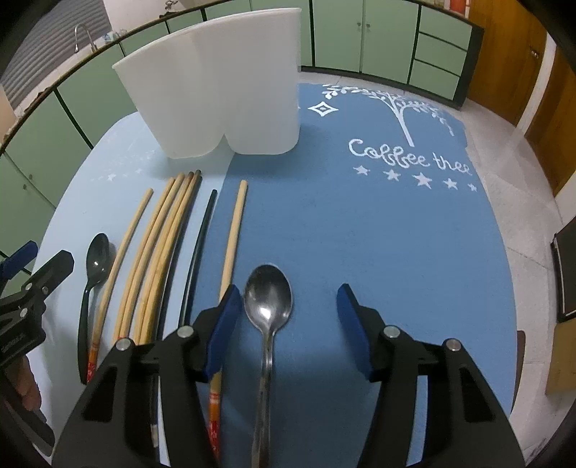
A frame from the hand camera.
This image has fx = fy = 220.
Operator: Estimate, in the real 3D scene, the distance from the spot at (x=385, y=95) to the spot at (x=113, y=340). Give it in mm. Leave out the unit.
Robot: 389
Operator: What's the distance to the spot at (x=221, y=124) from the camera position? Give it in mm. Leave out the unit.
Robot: 170
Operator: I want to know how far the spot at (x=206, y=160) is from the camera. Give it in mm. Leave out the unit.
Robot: 188
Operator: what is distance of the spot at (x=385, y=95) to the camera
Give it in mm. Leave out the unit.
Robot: 230
